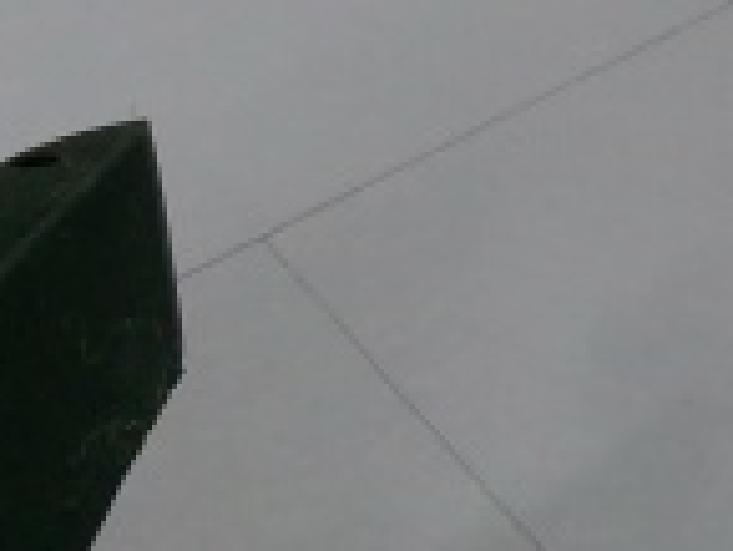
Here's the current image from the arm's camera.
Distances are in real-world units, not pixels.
How much is the distance from point 285,113 to point 411,417?
6.6cm
Give me the range from the camera to point 654,123.
20.0cm
What's the distance to point 700,523 from the camera position?
14.8cm
Find the distance between point 543,518 and point 593,265.
4.7cm
